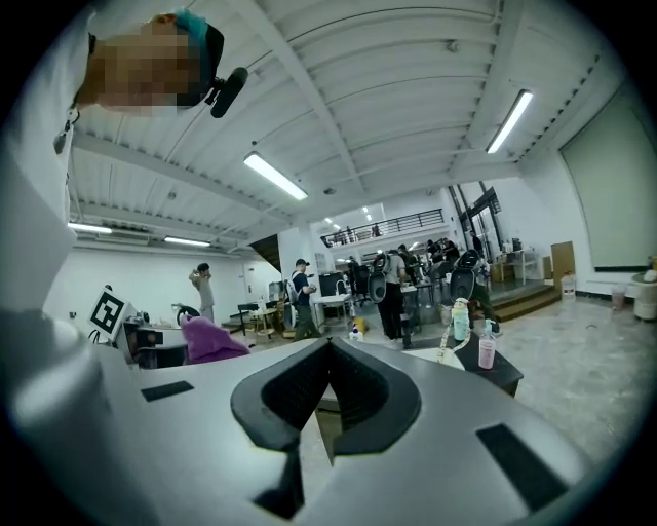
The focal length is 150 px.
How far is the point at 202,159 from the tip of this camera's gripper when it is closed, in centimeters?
249.5

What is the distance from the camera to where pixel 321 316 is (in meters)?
3.225

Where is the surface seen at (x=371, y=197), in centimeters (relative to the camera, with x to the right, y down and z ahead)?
(82.4, -134.4, 299.0)

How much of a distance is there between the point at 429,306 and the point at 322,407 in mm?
3010

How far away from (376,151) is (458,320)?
91.86 inches

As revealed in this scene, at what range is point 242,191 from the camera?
235.0 cm

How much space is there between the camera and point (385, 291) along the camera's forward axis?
2147 millimetres

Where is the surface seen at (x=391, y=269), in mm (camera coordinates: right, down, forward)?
(919, 91, 2263)

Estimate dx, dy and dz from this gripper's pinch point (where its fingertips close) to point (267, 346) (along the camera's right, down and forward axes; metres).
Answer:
(-1.277, 1.635, 2.722)

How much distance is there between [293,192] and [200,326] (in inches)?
92.18

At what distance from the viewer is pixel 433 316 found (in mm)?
2595

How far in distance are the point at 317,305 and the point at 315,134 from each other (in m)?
2.918

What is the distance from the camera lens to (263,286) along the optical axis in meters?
4.691

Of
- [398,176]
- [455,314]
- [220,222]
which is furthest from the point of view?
[220,222]

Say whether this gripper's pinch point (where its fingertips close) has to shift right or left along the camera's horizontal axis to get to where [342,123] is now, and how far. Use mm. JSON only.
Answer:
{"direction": "right", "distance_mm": 141}

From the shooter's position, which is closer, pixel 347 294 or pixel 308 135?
pixel 308 135

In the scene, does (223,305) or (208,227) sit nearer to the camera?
(208,227)

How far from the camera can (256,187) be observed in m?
2.336

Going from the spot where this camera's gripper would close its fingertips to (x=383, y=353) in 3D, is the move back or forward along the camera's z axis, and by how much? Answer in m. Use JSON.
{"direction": "back", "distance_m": 0.026}

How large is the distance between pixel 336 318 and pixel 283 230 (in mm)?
2543

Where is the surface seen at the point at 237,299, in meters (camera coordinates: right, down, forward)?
(-3.062, 1.180, 4.635)

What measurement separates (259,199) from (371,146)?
2.175 m

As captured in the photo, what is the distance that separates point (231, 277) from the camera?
15.119ft

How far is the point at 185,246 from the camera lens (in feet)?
11.080

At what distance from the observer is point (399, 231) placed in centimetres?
433.0

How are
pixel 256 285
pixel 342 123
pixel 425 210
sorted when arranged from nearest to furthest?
pixel 342 123
pixel 425 210
pixel 256 285

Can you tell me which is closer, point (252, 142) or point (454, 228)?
point (252, 142)
